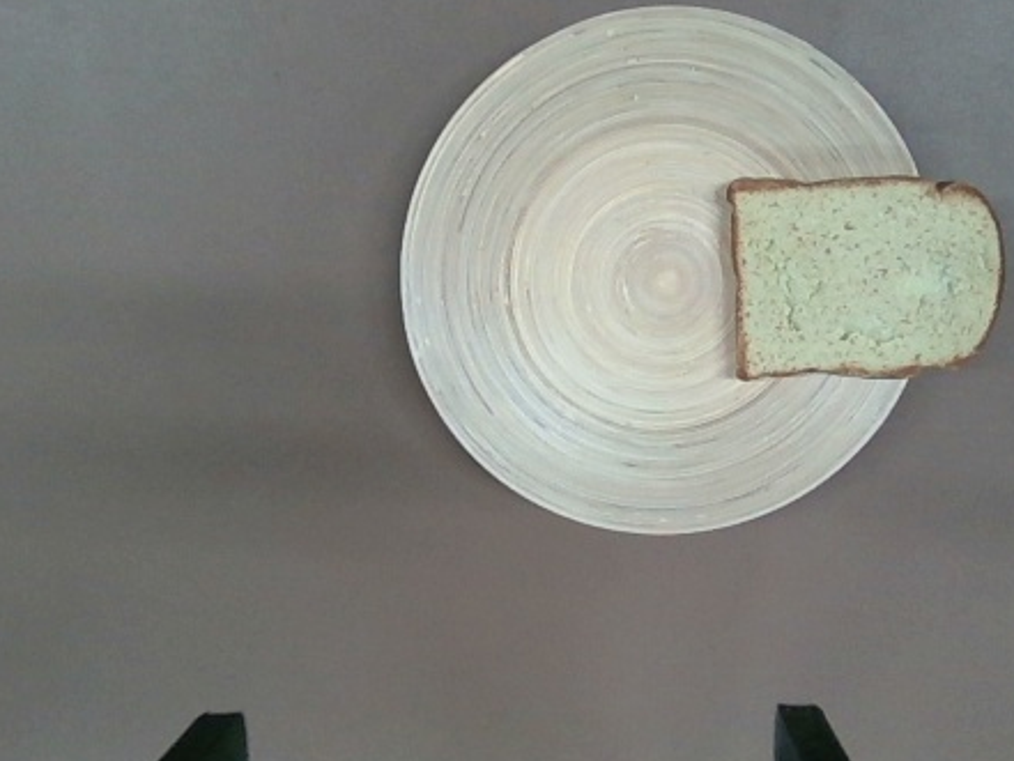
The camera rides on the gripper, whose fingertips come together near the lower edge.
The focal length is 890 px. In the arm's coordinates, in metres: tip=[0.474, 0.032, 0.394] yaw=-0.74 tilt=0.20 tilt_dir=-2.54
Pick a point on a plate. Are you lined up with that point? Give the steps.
Plate: at (569, 274)
Spot straight below the gripper: (584, 309)
Offset right in the picture ≈ -0.009 m
Offset up in the picture ≈ 0.022 m
Picture right, in the arm's axes = (cos(yaw), sin(yaw)) = (cos(-0.74), sin(-0.74)) = (0.738, -0.674)
Picture up, in the arm's axes = (-sin(yaw), cos(yaw)) = (0.674, 0.738)
Move = offset right × picture right + offset up × picture up = -0.009 × (0.738, -0.674) + 0.022 × (0.674, 0.738) = (0.008, 0.022) m
Goal = tip + move = (0.474, 0.032) + (0.008, 0.022) = (0.482, 0.054) m
Length of the move = √(0.008² + 0.022²) = 0.023 m
Lined up (within 0.02 m)? 0.023 ≥ 0.02, so no
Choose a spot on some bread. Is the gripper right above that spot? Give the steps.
Bread: at (874, 274)
Spot straight below the gripper: (584, 309)
Offset right in the picture ≈ 0.161 m
Offset up in the picture ≈ 0.025 m
Picture right, in the arm's axes = (cos(yaw), sin(yaw)) = (cos(-0.74), sin(-0.74)) = (0.738, -0.674)
Picture up, in the arm's axes = (-sin(yaw), cos(yaw)) = (0.674, 0.738)
Move = offset right × picture right + offset up × picture up = 0.161 × (0.738, -0.674) + 0.025 × (0.674, 0.738) = (0.136, -0.090) m
Goal = tip + move = (0.474, 0.032) + (0.136, -0.090) = (0.610, -0.058) m
Length of the move = √(0.136² + (-0.090)²) = 0.163 m
Lined up (within 0.02 m)? 0.163 ≥ 0.02, so no
